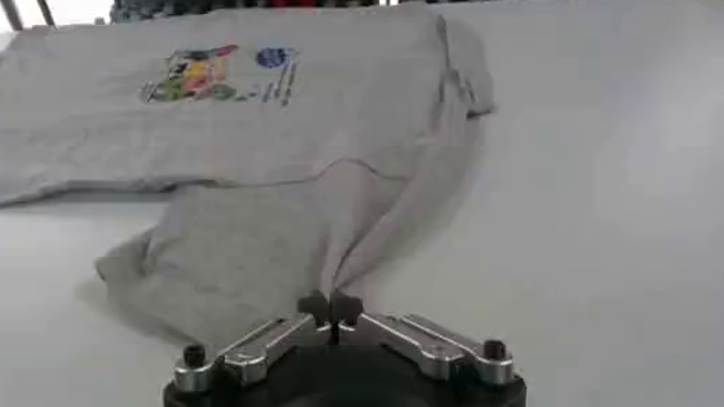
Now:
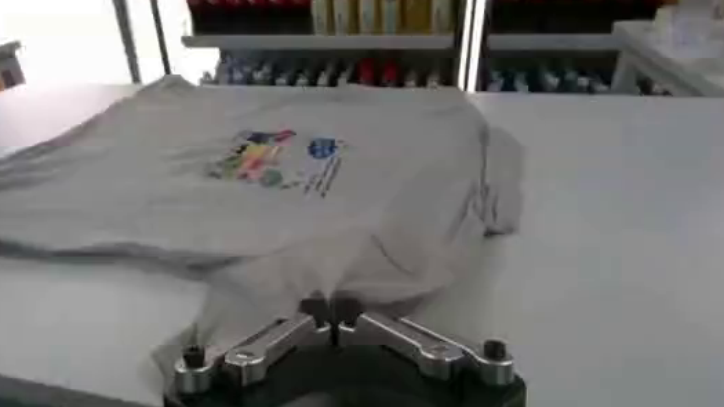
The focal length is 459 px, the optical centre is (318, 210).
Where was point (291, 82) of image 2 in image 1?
[202, 13]
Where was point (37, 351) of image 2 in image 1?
out of view
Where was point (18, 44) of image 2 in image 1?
out of view
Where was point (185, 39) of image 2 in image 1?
out of view
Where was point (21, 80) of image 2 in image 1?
out of view
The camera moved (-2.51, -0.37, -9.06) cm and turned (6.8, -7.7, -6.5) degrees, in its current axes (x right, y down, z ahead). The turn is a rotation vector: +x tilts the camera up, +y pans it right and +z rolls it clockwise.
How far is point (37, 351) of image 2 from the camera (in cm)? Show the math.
Match in image 1: out of view, so can't triangulate
Depth ≈ 29.8 cm
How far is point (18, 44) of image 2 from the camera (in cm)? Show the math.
Match in image 1: out of view, so can't triangulate
Depth ≈ 131.4 cm
